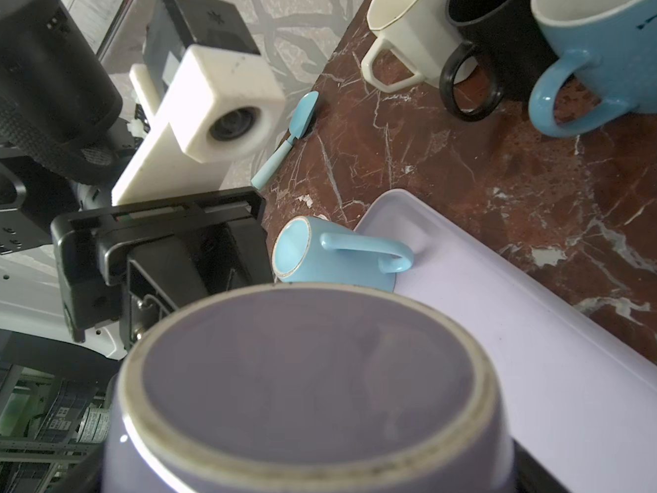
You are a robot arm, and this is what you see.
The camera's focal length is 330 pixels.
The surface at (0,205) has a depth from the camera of 7.1 inches.
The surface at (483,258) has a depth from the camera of 11.1 inches.
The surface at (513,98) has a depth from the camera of 12.3 inches.
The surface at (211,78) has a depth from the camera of 3.8 inches.
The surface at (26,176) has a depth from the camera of 7.1 inches.
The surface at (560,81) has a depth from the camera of 7.8 inches.
